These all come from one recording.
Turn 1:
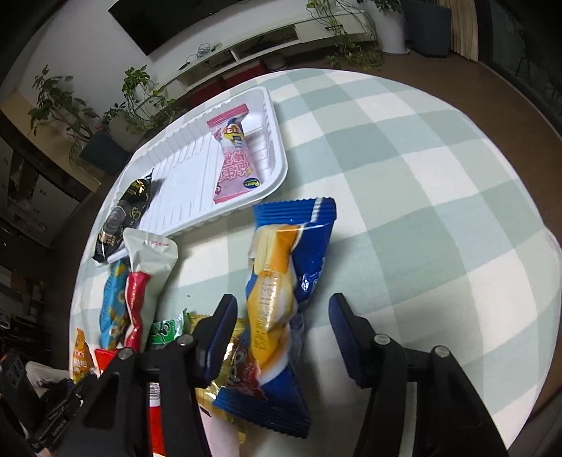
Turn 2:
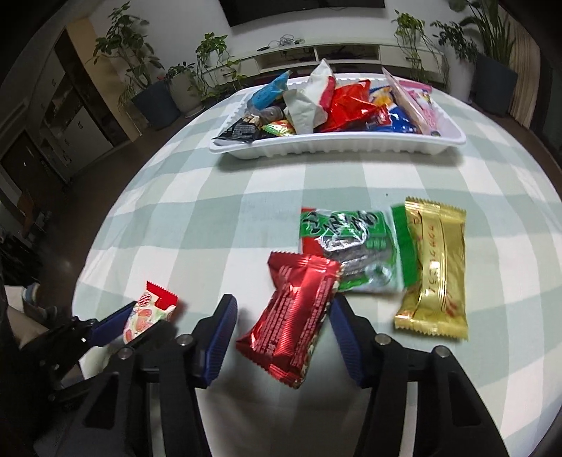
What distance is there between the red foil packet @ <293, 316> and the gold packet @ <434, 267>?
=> 8.6 centimetres
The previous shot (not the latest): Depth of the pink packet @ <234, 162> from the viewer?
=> 17.4 centimetres
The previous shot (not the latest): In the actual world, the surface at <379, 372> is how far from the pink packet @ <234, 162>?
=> 17.9 centimetres
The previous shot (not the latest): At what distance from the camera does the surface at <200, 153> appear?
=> 25.8 centimetres
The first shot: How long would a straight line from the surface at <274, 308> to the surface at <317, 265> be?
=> 3.3 centimetres
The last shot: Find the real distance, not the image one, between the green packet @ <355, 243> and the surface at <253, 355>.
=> 8.9 centimetres
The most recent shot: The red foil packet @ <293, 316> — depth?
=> 10.6 centimetres
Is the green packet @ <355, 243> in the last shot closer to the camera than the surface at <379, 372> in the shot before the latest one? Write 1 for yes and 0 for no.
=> 0
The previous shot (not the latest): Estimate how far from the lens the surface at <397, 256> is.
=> 12.5 centimetres
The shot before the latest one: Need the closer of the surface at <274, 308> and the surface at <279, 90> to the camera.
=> The surface at <274, 308>
